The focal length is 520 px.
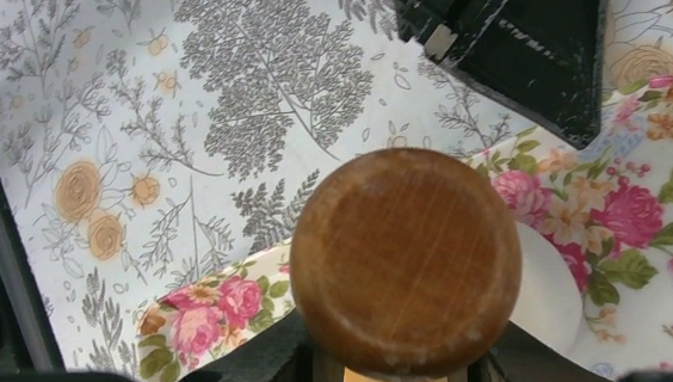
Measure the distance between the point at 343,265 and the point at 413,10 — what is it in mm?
99

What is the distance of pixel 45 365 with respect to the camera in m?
0.34

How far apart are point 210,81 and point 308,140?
8.0 centimetres

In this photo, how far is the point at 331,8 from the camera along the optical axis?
29.2 centimetres

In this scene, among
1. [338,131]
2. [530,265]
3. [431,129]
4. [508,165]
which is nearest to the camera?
[530,265]

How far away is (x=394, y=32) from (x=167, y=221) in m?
0.17

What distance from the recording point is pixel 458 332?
7.8 centimetres

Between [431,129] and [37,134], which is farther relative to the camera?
[37,134]

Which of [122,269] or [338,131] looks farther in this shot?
[122,269]

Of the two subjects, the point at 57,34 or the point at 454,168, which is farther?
the point at 57,34

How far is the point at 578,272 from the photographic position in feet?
0.67

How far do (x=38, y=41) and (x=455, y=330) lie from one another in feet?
1.35

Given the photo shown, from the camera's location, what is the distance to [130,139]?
13.32 inches

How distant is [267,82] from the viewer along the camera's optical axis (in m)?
0.30

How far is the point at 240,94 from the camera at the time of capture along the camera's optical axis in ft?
1.01

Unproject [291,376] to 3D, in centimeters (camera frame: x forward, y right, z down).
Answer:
(7.9, -0.7, 2.8)

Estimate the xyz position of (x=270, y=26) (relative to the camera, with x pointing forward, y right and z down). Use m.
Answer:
(0.308, -0.037, -0.094)

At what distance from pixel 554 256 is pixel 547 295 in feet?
0.05

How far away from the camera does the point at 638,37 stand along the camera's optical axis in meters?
0.22

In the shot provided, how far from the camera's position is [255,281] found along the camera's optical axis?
273 millimetres

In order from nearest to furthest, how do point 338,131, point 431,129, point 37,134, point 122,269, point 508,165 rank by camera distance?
point 508,165 < point 431,129 < point 338,131 < point 122,269 < point 37,134

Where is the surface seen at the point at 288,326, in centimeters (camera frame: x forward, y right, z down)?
(10.4, -0.9, 2.7)

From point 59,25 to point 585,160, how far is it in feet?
1.19
